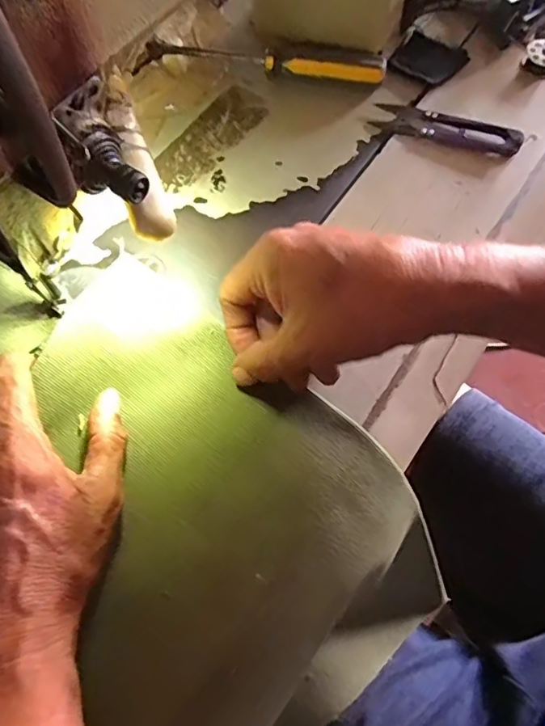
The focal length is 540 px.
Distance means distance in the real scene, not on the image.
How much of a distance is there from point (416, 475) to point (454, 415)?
6.3 cm

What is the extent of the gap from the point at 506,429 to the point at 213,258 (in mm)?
291

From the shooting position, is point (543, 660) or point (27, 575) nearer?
point (27, 575)

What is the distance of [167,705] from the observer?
25.6cm

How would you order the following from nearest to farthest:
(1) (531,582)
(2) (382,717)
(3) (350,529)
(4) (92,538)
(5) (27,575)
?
1. (5) (27,575)
2. (4) (92,538)
3. (3) (350,529)
4. (2) (382,717)
5. (1) (531,582)

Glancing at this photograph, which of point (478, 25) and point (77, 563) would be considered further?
point (478, 25)

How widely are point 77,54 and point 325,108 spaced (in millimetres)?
242

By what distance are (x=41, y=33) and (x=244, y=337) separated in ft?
0.551

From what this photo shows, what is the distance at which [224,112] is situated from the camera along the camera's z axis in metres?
0.388

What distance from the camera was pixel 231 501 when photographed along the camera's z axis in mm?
285

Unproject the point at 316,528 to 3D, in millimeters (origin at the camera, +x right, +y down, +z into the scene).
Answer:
(23, 86, 283)

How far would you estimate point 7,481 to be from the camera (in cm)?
22.8

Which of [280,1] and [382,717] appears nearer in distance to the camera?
[382,717]

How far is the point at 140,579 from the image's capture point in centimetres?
27.1

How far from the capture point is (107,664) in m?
0.256

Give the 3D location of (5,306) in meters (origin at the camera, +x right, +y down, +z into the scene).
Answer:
(-0.159, -0.034, 0.325)

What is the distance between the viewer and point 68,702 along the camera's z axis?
226 millimetres

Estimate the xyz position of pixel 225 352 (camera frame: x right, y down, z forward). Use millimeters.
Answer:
(-27, -6, 313)

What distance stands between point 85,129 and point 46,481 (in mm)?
144

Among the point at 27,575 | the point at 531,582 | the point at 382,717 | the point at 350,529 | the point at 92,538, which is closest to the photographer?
the point at 27,575

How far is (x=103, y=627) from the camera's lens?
262 millimetres

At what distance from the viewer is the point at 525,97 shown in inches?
15.24

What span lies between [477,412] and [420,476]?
2.94 inches
